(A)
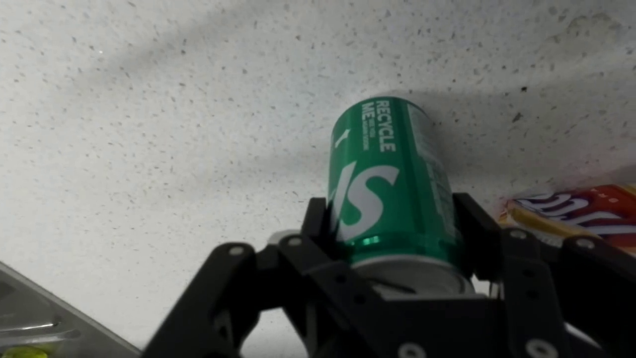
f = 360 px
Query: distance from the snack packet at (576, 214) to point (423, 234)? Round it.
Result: 0.12 m
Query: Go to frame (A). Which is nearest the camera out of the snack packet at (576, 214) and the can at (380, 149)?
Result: the can
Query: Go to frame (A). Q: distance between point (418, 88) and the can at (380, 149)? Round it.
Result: 0.05 m
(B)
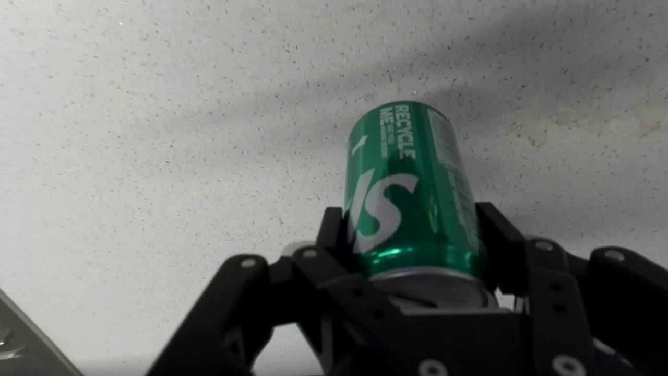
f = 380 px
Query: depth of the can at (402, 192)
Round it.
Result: 0.14 m
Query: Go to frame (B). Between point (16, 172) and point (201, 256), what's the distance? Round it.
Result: 0.21 m
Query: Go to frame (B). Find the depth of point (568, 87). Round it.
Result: 0.31 m
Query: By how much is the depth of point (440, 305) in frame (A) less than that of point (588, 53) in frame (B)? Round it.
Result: 0.20 m
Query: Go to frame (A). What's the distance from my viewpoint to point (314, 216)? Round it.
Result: 0.15 m
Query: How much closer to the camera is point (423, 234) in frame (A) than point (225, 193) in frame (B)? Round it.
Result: 0.27 m
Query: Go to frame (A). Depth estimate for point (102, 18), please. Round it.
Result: 0.19 m
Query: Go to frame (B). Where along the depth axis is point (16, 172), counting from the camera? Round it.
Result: 0.40 m
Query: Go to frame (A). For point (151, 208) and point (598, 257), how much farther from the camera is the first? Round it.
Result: 0.18 m
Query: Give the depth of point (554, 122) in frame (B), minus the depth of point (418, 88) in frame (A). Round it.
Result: 0.14 m
